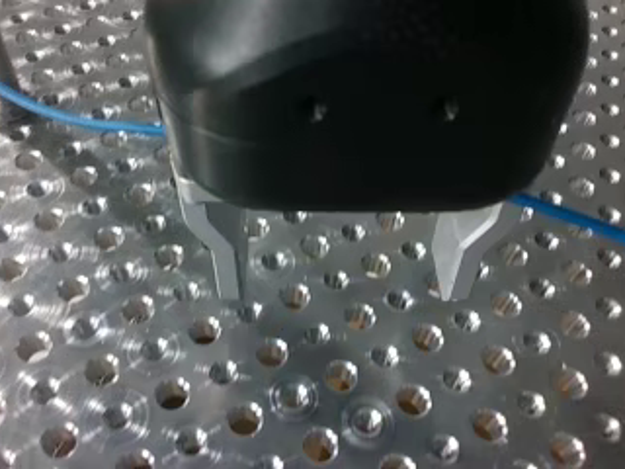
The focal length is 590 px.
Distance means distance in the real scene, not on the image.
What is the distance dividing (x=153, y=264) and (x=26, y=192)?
51 mm

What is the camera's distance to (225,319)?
0.168 metres

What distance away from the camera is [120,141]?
208 mm

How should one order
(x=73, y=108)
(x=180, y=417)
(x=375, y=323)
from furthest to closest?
(x=73, y=108) > (x=375, y=323) > (x=180, y=417)

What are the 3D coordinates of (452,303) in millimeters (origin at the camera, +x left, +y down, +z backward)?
(-42, 21, -178)

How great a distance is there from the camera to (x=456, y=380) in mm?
164

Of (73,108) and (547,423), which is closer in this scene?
(547,423)

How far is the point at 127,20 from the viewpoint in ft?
0.830

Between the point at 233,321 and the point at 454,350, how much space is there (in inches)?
2.48

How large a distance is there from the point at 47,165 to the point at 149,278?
5.9 cm

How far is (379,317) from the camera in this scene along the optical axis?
0.565ft

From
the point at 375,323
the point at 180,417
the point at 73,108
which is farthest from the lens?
the point at 73,108

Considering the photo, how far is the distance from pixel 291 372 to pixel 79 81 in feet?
0.467

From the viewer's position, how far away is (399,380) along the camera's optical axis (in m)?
0.161

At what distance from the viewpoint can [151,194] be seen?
194mm

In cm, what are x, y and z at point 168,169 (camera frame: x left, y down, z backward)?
(4.9, -2.2, -20.2)

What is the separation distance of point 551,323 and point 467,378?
0.110 ft

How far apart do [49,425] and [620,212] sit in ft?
0.622

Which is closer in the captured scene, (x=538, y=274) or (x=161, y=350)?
(x=161, y=350)

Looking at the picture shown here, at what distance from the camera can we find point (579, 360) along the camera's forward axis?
0.555 ft

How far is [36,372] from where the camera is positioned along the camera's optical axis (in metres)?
0.153

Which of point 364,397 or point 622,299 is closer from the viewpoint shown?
point 364,397

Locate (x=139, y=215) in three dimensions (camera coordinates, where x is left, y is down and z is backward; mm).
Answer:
(55, -6, -188)
